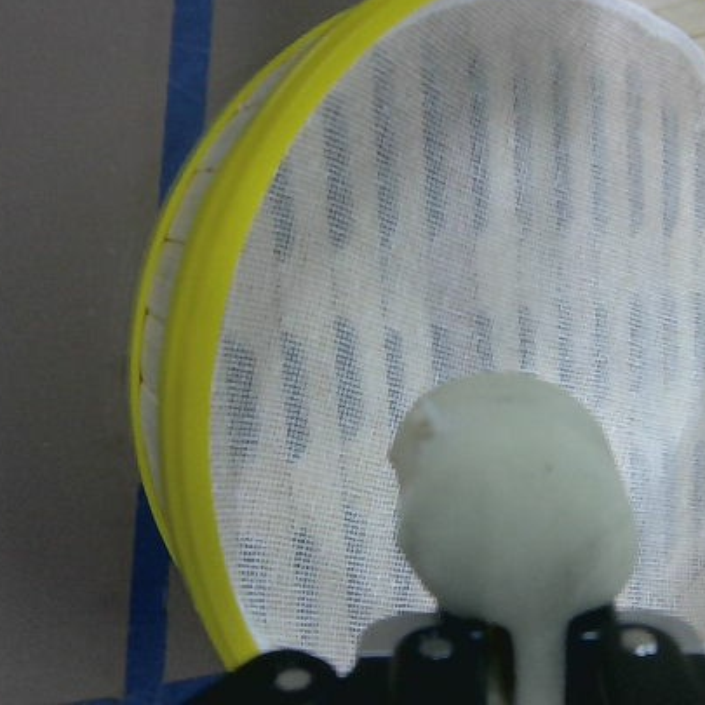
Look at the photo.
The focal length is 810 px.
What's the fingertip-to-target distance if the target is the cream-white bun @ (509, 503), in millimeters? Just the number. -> 33
